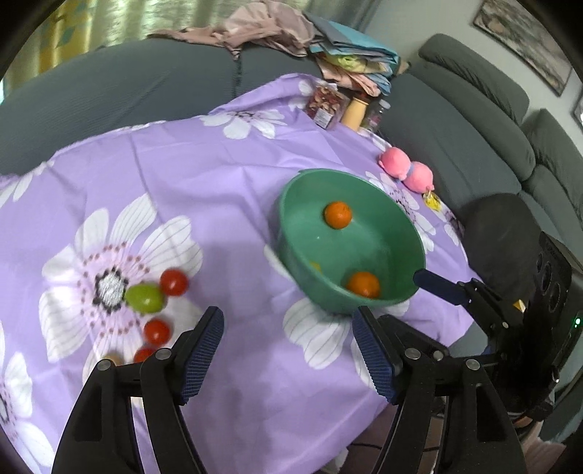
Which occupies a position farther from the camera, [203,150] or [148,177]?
[203,150]

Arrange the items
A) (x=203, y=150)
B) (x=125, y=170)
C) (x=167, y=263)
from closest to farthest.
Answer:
(x=167, y=263) → (x=125, y=170) → (x=203, y=150)

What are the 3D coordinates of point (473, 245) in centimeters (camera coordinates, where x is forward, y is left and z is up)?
(51.9, -55.6, 1.4)

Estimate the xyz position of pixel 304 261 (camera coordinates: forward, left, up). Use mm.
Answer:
(204, -13, -10)

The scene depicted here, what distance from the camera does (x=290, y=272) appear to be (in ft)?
0.82

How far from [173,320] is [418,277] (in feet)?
0.82

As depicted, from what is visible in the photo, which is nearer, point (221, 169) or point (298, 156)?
point (221, 169)

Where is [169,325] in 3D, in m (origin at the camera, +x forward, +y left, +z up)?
(0.203, 0.128, -0.080)

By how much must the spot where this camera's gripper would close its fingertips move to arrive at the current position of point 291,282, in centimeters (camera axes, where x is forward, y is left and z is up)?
(11.0, -0.1, 0.0)

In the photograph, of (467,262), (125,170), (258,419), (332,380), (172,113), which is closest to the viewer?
(258,419)

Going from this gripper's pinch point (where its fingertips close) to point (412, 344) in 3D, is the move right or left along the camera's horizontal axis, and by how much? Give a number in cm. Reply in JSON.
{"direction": "right", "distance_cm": 7.4}

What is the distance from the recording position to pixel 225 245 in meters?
0.25

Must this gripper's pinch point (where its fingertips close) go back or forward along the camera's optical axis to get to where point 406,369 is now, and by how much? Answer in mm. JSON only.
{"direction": "back", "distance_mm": 63}

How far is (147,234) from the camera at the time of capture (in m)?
0.22

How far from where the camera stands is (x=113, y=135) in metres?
0.33

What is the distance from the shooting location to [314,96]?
1.760ft

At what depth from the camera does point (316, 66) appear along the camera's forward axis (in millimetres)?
533

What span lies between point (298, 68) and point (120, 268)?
2.181ft

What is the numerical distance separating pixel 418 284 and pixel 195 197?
0.974ft

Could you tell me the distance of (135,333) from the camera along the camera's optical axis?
0.18 metres

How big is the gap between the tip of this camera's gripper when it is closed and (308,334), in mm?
102

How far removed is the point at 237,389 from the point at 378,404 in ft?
0.49

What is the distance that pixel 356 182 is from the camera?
32.4cm

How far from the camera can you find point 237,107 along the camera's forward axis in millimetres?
488

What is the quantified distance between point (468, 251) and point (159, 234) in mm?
765

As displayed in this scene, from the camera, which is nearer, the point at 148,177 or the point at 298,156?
the point at 148,177

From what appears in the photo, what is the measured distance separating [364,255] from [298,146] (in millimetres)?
276
